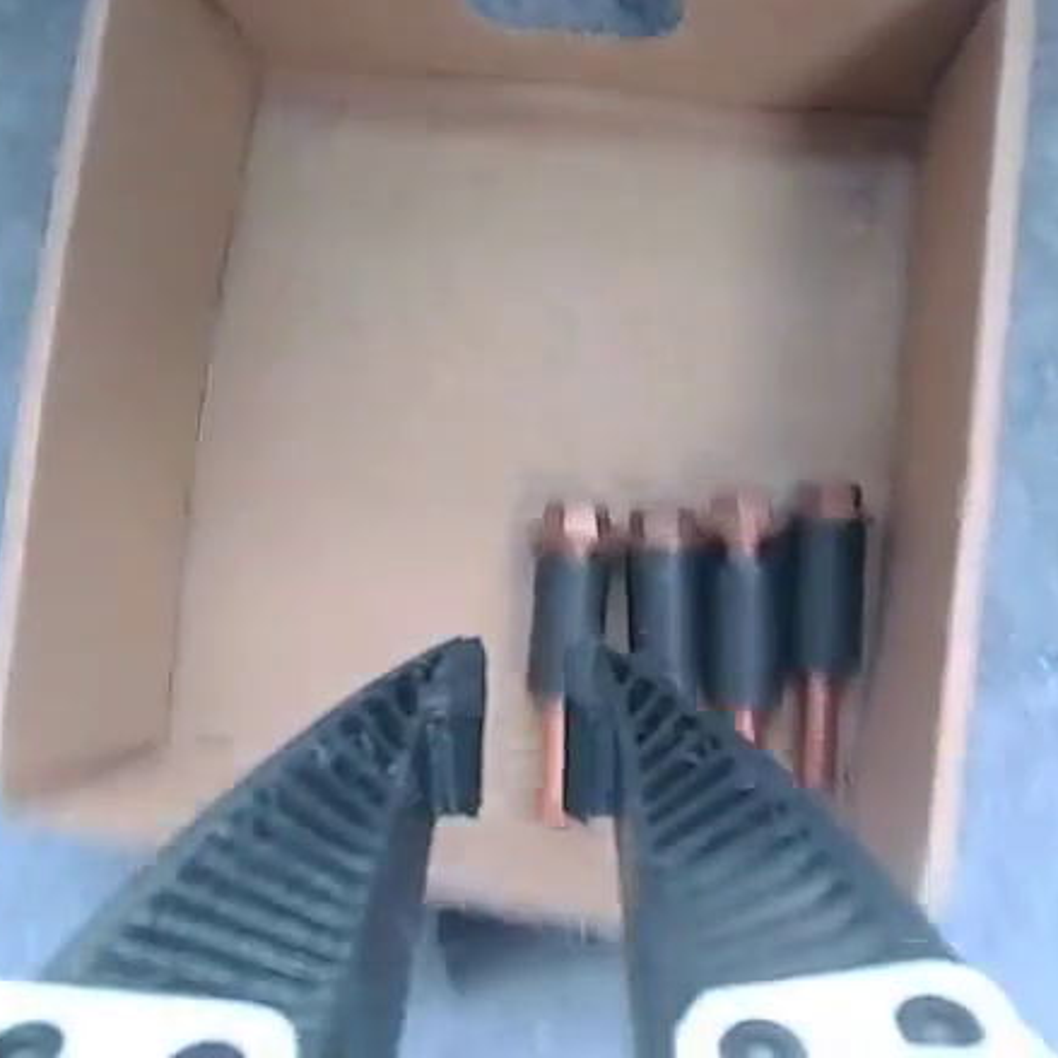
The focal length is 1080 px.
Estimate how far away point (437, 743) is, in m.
0.111
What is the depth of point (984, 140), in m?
0.222
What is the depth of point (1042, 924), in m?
0.257
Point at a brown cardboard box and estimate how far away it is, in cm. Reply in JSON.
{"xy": [408, 268], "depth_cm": 28.7}
